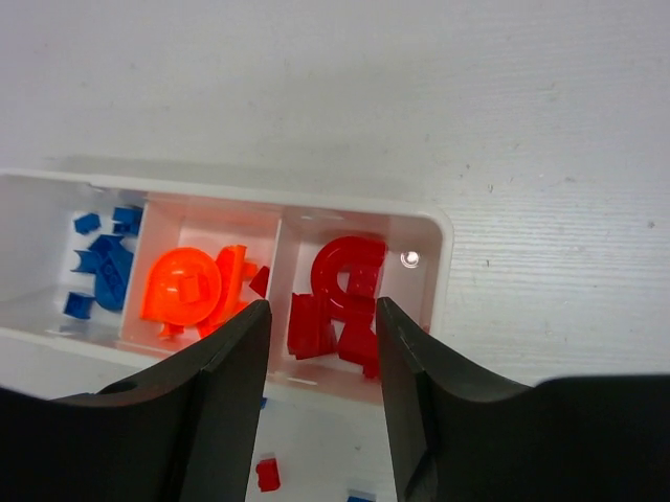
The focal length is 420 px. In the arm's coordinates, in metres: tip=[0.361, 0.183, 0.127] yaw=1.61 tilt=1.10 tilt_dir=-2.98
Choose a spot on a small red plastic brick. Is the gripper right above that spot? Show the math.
Small red plastic brick: pixel (266, 468)
Going straight down, the gripper lands at: (363, 320)
Offset right in the image ≈ -0.063 m
Offset up in the image ≈ -0.085 m
Image right, in the arm's axes = (cos(yaw), sin(yaw)) = (cos(1.61), sin(1.61)) = (-0.039, 0.999)
Image up, in the arm's axes = (-sin(yaw), cos(yaw)) = (-0.999, -0.039)
Move = offset right * image right + offset up * image up = -0.063 * (-0.039, 0.999) + (-0.085) * (-0.999, -0.039) = (0.087, -0.060) m
Goal = tip + move = (0.361, 0.183) + (0.087, -0.060) = (0.448, 0.123) m
Length of the move = sqrt(0.087^2 + (-0.060)^2) = 0.106 m
Lined up (within 0.02 m)? 0.106 >= 0.02, so no
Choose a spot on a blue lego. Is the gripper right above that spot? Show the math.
Blue lego: pixel (87, 224)
Going straight down, the gripper lands at: (363, 320)
Offset right in the image ≈ -0.201 m
Offset up in the image ≈ 0.073 m
Image right, in the arm's axes = (cos(yaw), sin(yaw)) = (cos(1.61), sin(1.61)) = (-0.039, 0.999)
Image up, in the arm's axes = (-sin(yaw), cos(yaw)) = (-0.999, -0.039)
Move = offset right * image right + offset up * image up = -0.201 * (-0.039, 0.999) + 0.073 * (-0.999, -0.039) = (-0.065, -0.204) m
Goal = tip + move = (0.361, 0.183) + (-0.065, -0.204) = (0.296, -0.021) m
Length of the move = sqrt((-0.065)^2 + (-0.204)^2) = 0.214 m
Lined up (within 0.02 m)? 0.214 >= 0.02, so no
